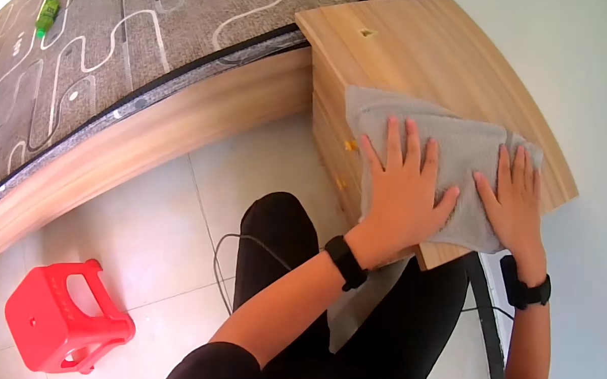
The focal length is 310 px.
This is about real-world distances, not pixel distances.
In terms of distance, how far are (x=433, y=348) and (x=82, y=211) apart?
1.115m

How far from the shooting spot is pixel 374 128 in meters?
0.394

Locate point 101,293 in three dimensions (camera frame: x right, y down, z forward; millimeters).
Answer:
(-579, 284, 723)

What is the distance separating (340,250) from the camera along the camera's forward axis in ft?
1.075

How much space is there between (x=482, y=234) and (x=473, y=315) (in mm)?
560

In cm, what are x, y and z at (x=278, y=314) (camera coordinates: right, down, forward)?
(-2.5, 13.7, 32.2)

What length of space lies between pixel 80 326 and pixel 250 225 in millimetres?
551

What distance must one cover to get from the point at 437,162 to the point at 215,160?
2.346 feet

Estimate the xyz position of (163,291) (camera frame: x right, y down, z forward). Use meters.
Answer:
(-0.401, 0.288, 0.797)

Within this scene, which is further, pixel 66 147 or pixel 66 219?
pixel 66 219

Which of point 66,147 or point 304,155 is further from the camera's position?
point 304,155

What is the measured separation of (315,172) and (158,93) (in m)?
0.585

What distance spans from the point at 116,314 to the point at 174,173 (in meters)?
0.467

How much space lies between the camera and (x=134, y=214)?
2.867 feet

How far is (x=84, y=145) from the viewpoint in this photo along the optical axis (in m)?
0.579

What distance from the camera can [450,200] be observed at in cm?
35.2

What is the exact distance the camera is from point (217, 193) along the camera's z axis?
914 mm

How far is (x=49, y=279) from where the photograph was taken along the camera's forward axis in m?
0.574

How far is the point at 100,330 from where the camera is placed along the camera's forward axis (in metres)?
0.669

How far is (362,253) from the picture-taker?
1.062ft
